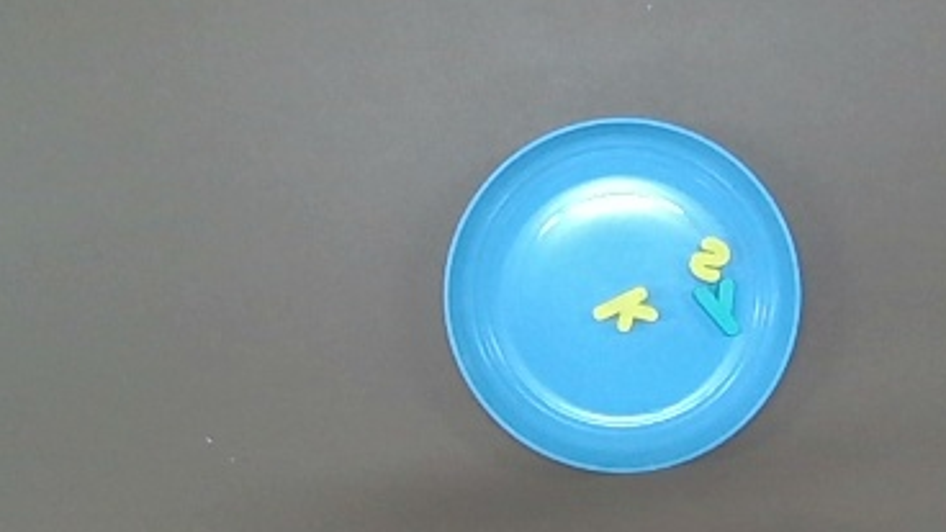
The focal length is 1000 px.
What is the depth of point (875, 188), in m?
0.570
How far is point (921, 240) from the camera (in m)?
0.572
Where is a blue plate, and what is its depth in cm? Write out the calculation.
Location: (625, 260)
Edge pixels: (446, 295), (800, 295)
Apparent size = 800 - 446 = 354 px
Physical size: about 19.7 cm
Depth = focal length * physical size / apparent size = 1000 * 19.7 / 354 = 55.6 cm
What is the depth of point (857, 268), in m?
0.574
